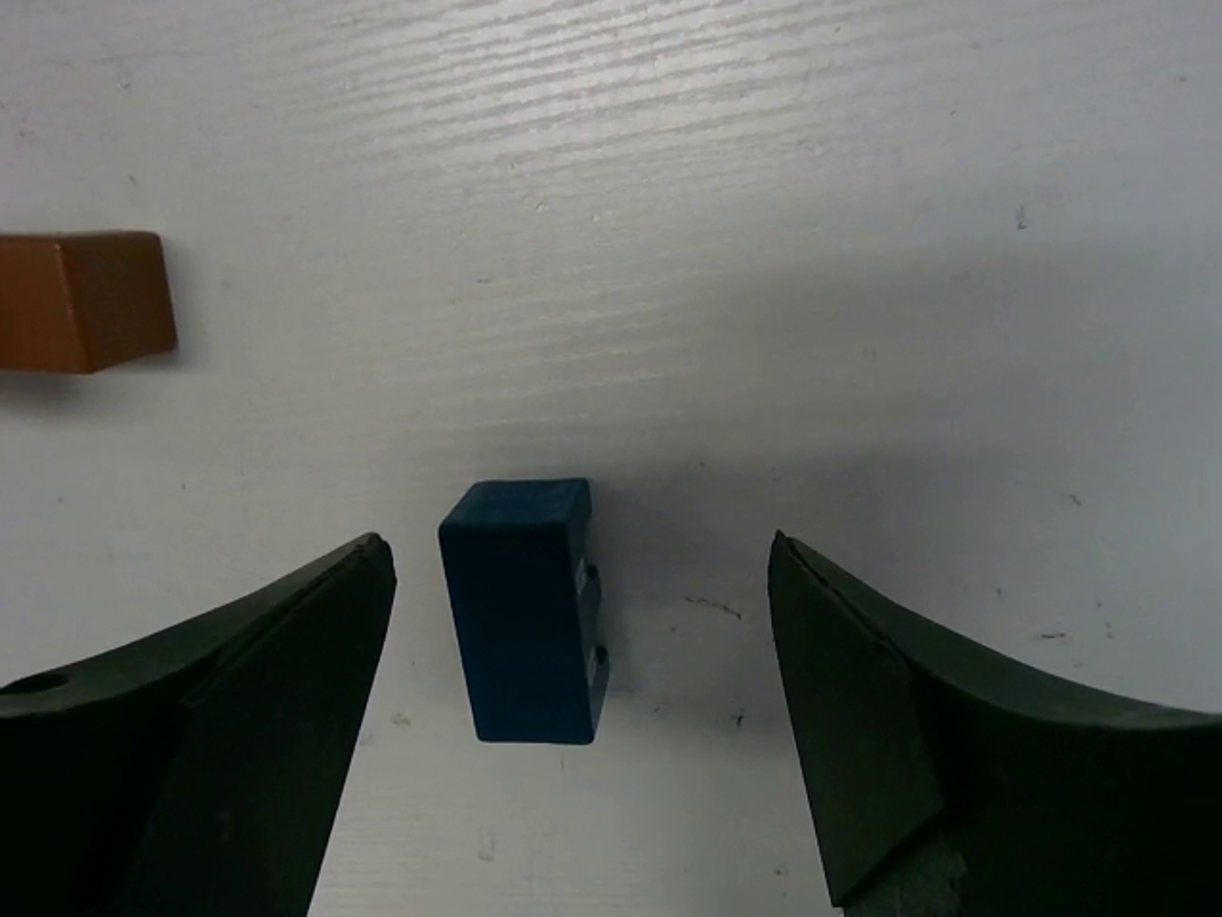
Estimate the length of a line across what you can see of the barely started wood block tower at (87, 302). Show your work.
Physical size ≈ 3.0 cm
Endpoints: (87, 234), (87, 371)
Apparent size = 371 - 234 = 137 px
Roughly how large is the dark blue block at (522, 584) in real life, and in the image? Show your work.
Physical size ≈ 6.4 cm
Endpoints: (511, 482), (540, 743)
Apparent size = √((540 - 511)² + (743 - 482)²) = 263 px
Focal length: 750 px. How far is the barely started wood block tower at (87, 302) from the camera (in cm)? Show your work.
Distance from the camera = focal length × physical size / apparent size = 750 × 3.0 / 137 = 16.4 cm
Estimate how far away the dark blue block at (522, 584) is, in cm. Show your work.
Distance from the camera = focal length × physical size / apparent size = 750 × 6.4 / 263 = 18.3 cm
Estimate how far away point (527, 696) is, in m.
0.18
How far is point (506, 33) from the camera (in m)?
0.16
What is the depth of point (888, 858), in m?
0.09
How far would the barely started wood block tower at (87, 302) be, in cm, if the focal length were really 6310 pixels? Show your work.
Distance from the camera = focal length × physical size / apparent size = 6310 × 3.0 / 137 = 138.2 cm
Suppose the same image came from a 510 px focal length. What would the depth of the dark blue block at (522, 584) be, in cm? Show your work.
Distance from the camera = focal length × physical size / apparent size = 510 × 6.4 / 263 = 12.4 cm
